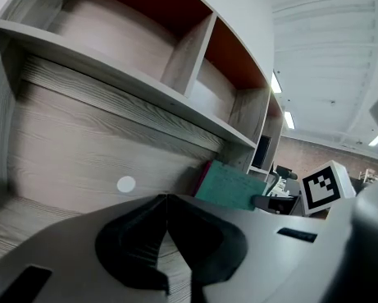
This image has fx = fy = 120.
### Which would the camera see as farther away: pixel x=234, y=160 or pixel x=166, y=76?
pixel x=234, y=160

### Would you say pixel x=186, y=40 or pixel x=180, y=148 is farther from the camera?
pixel x=180, y=148

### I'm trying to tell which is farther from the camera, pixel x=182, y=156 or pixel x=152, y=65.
pixel x=182, y=156

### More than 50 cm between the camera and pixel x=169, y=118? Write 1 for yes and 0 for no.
0

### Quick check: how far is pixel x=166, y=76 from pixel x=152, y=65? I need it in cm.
4.9 cm

